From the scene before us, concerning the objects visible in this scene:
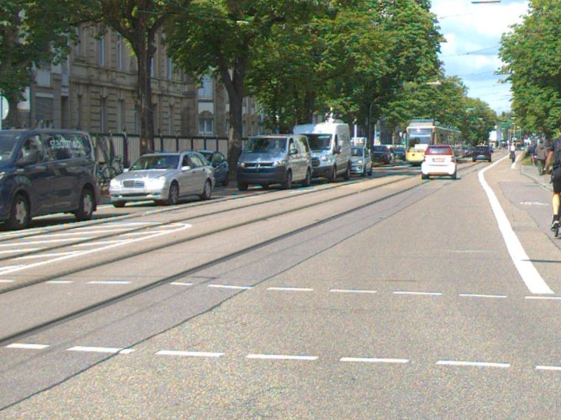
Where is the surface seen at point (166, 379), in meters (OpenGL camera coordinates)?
(-0.73, -1.06, -7.89)

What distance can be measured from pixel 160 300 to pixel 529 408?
579 cm

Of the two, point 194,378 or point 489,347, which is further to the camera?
point 489,347

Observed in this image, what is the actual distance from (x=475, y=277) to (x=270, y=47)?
4078 centimetres

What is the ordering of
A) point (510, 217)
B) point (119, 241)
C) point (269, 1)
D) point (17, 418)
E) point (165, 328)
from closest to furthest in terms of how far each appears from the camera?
point (17, 418) → point (165, 328) → point (119, 241) → point (510, 217) → point (269, 1)

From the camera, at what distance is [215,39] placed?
5338cm

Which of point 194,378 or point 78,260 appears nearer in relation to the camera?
point 194,378

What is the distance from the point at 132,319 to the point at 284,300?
5.94 ft

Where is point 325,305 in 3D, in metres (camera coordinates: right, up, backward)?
(0.44, -0.89, -11.47)

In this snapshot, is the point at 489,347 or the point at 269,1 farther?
the point at 269,1

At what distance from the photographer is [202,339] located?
9402 millimetres

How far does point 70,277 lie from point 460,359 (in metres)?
6.64

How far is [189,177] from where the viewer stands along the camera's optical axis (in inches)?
1318

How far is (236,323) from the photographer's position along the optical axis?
1034 centimetres

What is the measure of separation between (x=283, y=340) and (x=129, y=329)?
4.80 ft

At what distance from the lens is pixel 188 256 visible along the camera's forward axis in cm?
1622

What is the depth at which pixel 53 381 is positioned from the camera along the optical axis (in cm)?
785

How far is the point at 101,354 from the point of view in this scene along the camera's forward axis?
8.79 metres

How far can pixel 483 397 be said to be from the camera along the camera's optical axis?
7.03 meters

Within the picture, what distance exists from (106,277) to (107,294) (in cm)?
147

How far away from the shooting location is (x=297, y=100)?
7263 cm

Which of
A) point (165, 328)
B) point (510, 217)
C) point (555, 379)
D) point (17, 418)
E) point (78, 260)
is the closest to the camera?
point (17, 418)

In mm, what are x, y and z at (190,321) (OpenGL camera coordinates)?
(-771, -928, -10439)
